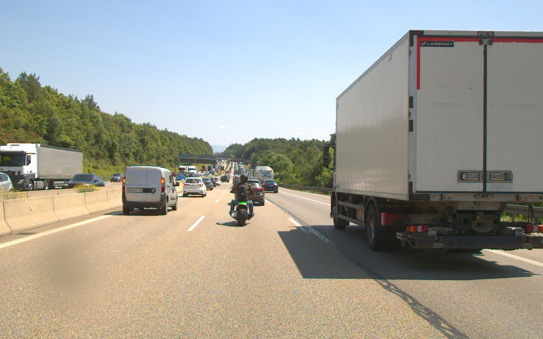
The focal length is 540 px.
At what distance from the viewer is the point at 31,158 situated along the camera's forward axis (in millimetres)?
44157

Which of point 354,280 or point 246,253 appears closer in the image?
point 354,280

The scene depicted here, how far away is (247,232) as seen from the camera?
1554 cm

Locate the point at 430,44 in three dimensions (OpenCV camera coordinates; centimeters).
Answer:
(246, -183, 833)

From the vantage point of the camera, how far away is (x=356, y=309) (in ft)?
20.9

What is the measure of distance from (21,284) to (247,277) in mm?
3297

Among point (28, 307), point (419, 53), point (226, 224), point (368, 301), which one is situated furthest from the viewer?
point (226, 224)

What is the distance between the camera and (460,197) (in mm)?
8591

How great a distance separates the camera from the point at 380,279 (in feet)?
27.8

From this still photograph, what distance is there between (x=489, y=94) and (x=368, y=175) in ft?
13.2

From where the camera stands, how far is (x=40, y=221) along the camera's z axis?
15559mm

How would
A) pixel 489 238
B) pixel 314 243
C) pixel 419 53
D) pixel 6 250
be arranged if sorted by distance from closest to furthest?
pixel 419 53
pixel 489 238
pixel 6 250
pixel 314 243

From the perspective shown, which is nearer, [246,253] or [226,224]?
[246,253]

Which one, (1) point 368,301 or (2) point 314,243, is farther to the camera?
(2) point 314,243

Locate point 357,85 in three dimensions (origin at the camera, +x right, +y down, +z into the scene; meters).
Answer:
(2.17, -2.02, 13.66)

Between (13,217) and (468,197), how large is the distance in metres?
11.4

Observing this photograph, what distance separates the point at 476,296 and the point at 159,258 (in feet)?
18.7

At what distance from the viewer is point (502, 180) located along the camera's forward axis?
863cm

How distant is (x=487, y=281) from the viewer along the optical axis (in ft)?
27.5

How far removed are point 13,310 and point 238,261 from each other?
4492mm

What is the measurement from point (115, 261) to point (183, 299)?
3262 mm

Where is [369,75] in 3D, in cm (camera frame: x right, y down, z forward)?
(222, -203, 1224)

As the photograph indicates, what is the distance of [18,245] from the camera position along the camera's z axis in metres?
11.5
